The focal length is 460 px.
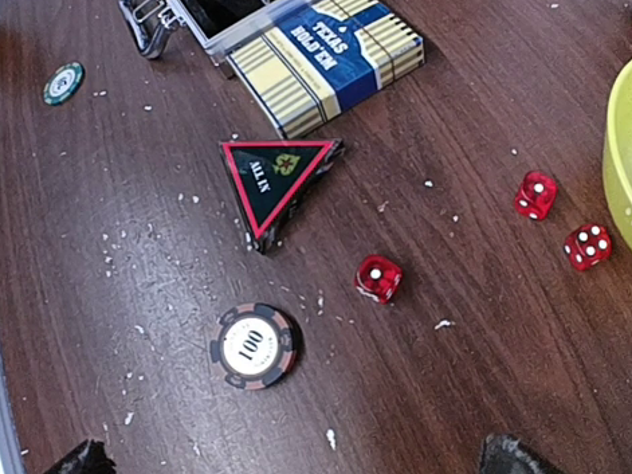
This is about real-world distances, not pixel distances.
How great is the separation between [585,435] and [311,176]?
0.576 ft

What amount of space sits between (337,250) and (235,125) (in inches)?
3.81

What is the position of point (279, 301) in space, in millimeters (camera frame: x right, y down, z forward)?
(-17, 30, 211)

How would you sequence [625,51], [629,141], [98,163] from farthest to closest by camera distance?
[98,163] > [625,51] > [629,141]

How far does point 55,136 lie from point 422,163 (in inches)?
9.98

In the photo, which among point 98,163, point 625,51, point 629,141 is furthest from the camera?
point 98,163

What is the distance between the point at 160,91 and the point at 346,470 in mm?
246

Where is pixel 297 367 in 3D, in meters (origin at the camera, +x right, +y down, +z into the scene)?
(-0.008, 0.058, 0.199)

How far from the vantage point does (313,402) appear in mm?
191

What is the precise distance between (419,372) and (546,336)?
58 millimetres

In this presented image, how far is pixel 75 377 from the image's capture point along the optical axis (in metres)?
0.221

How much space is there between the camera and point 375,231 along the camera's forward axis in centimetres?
21.2

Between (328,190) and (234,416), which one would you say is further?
(328,190)

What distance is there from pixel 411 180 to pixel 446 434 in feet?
0.386

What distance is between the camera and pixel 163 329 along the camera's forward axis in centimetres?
21.9

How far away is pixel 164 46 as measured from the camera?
27.7 centimetres

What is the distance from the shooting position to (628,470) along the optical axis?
14.8 cm

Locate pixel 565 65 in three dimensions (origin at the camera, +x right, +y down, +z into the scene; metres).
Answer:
(0.141, -0.095, 0.217)

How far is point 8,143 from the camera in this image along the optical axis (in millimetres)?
303

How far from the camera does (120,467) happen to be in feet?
0.650

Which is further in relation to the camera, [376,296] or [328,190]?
[328,190]

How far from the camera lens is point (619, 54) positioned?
21.2 cm

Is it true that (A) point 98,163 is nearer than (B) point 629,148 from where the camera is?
No
